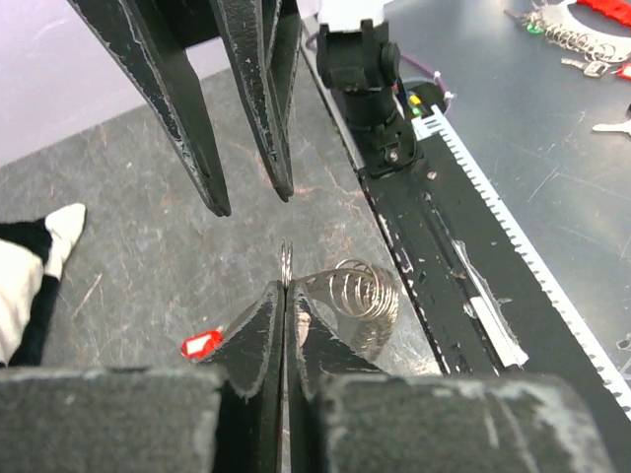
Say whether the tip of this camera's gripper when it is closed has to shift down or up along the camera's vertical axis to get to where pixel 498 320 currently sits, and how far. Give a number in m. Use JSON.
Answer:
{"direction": "down", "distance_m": 0.060}

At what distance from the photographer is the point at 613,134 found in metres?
0.482

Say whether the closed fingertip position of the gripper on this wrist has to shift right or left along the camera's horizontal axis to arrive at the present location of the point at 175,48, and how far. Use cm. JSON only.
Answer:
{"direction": "left", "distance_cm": 3.9}

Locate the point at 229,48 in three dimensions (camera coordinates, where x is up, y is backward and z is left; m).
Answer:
(0.055, -0.123, 0.025)

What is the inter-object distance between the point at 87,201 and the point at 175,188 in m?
0.162

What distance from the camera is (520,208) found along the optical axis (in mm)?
463

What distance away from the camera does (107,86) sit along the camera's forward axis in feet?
2.500

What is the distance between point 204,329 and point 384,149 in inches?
12.11

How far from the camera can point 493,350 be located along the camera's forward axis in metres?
0.396

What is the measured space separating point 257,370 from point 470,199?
1.473ft

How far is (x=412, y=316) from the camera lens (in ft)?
1.415

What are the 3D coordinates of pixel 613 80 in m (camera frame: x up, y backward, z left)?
(0.184, -0.520, -0.351)

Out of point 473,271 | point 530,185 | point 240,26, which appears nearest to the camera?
point 240,26

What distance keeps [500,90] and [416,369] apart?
0.376m

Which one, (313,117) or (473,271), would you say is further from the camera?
(313,117)

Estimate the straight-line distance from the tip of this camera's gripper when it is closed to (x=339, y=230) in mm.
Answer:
362

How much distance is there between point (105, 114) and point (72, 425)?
2.963 feet

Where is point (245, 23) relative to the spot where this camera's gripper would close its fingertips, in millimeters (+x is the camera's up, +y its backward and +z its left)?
(80, 29, 10)

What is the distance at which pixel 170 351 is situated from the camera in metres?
0.477

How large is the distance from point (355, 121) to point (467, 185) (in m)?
0.164

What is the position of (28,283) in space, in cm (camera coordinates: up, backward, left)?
(-5.9, -51.2, 36.1)

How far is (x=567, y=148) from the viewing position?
0.487 m

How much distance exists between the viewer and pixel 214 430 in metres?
0.035

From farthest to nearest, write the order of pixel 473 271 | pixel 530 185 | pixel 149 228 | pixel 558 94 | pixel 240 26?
pixel 149 228
pixel 558 94
pixel 530 185
pixel 473 271
pixel 240 26

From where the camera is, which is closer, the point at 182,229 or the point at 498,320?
the point at 498,320

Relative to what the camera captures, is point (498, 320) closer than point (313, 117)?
Yes

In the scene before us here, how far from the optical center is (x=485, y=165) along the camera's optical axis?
19.78 inches
